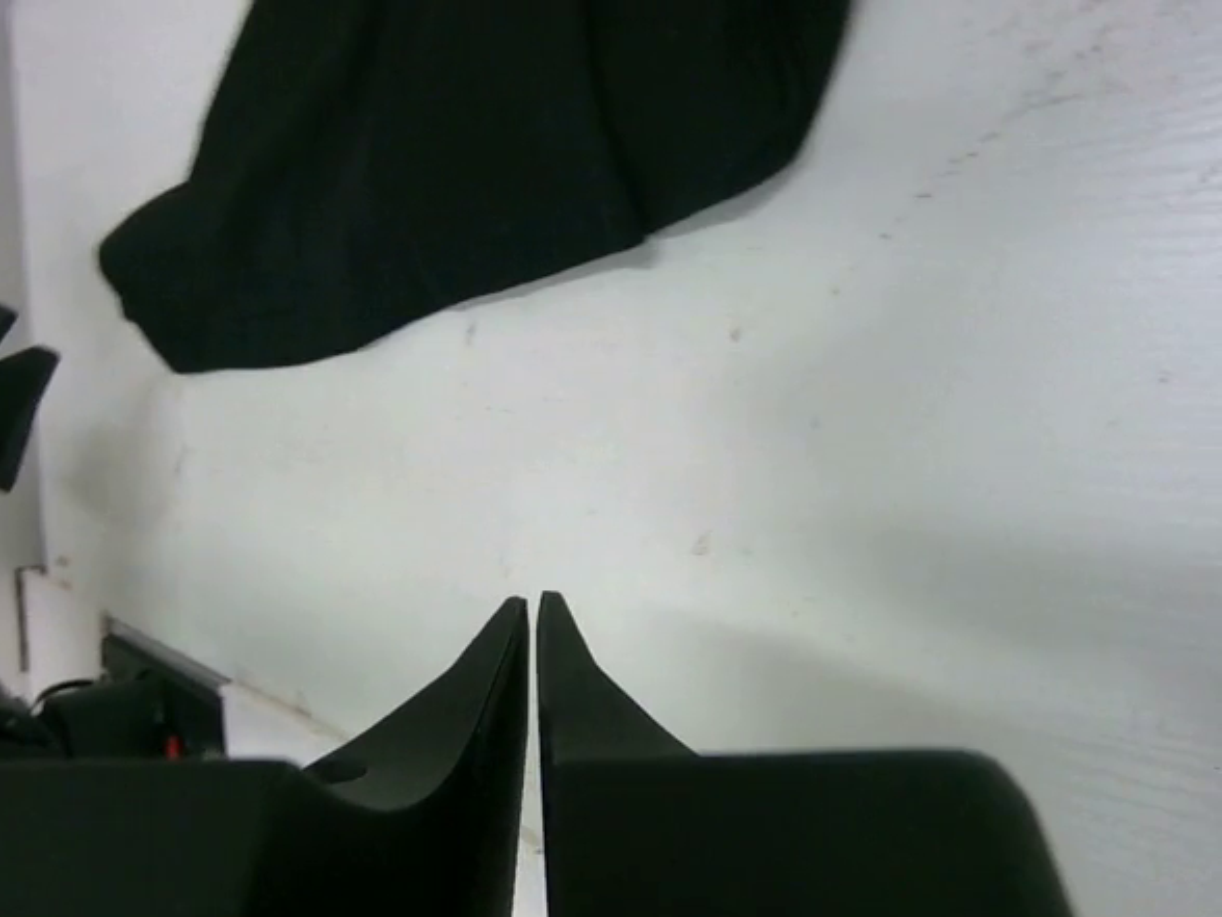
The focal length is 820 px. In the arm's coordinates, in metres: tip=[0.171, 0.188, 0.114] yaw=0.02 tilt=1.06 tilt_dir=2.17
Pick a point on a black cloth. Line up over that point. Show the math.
Black cloth: at (412, 156)
Spot straight below the gripper: (800, 561)
Gap right in the picture ≈ -0.140 m
Gap up in the picture ≈ 0.139 m
Picture right, in the arm's axes = (cos(yaw), sin(yaw)) = (cos(0.02), sin(0.02)) = (1.000, 0.020)
Picture up, in the arm's axes = (-sin(yaw), cos(yaw)) = (-0.020, 1.000)
Move = gap right * picture right + gap up * picture up = -0.140 * (1.000, 0.020) + 0.139 * (-0.020, 1.000) = (-0.143, 0.136) m
New position = tip + move = (0.171, 0.188) + (-0.143, 0.136) = (0.028, 0.324) m
Distance to move = sqrt((-0.143)^2 + 0.136^2) = 0.197 m
Lined up before the move (within 0.02 m)? 0.197 >= 0.02, so no
